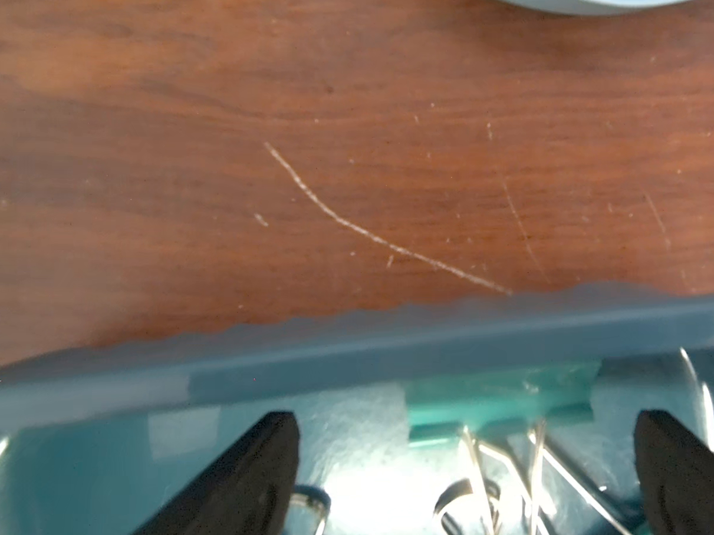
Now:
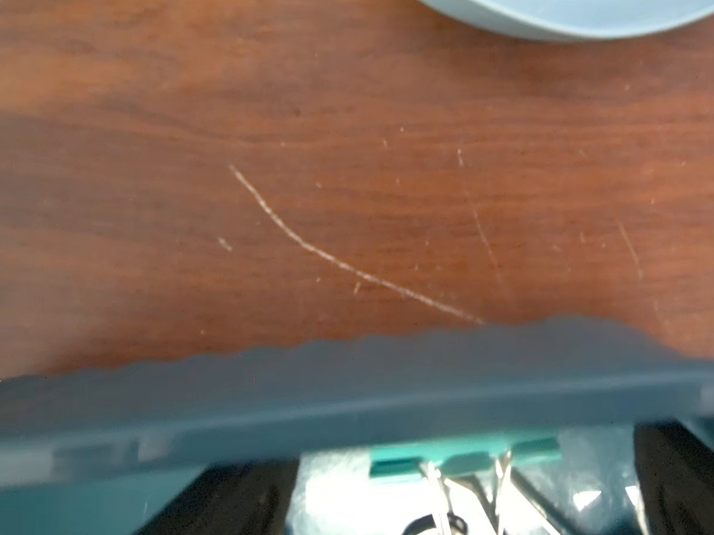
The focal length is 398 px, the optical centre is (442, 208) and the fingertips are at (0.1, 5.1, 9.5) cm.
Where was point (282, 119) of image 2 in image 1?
[316, 97]
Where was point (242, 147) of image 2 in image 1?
[277, 125]
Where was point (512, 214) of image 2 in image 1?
[541, 186]
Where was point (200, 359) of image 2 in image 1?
[240, 331]
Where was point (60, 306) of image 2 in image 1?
[102, 283]
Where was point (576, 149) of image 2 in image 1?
[602, 121]
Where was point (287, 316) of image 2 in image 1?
[322, 289]
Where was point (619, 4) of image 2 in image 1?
out of view
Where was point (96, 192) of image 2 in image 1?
[137, 172]
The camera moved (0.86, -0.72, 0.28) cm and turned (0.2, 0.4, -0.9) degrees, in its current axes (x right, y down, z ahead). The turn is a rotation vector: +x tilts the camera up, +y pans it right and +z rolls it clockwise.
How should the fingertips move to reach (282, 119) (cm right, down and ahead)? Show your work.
In image 1: (316, 97)
Lens distortion: small
Corrected for the turn = (316, 97) rotated by (-0.2, -0.4, 0.9) degrees = (315, 96)
Parallax in x = 315 - 282 = 33 px
Pixels from centre = 315 - 442 = -127 px
Depth = (focal length × move right - pixels from centre × move ahead) / parallax = (398 × 0.86 - (-127) × 0.28) / 33 = (342.28 - (-35.56)) / 33 = 377.84 / 33 = 11.4 cm
Right of the camera ≈ -4.6 cm
Down from the camera ≈ -2.4 cm
Offset = (right, down, depth) - fingertips = (-4.6, -2.4, 11.4) - (0.1, 5.1, 9.5) = (-4.7, -7.5, 1.9) cm
Between the fingers? no
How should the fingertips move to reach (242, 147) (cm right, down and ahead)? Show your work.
In image 1: (277, 125)
Lens distortion: small
Corrected for the turn = (277, 125) rotated by (-0.2, -0.4, 0.9) degrees = (275, 124)
Parallax in x = 275 - 242 = 33 px
Pixels from centre = 275 - 442 = -167 px
Depth = (focal length × move right - pixels from centre × move ahead) / parallax = (398 × 0.86 - (-167) × 0.28) / 33 = (342.28 - (-46.76)) / 33 = 389.04 / 33 = 11.8 cm
Right of the camera = (x - centre x) × depth / focal length = (242 - 442) × 11.8 / 398 = -5.9 cm
Down from the camera = (y - centre y) × depth / focal length = (147 - 208) × 11.8 / 398 = -1.8 cm
Offset = (right, down, depth) - fingertips = (-5.9, -1.8, 11.8) - (0.1, 5.1, 9.5) = (-6.0, -6.9, 2.3) cm
Between the fingers? no
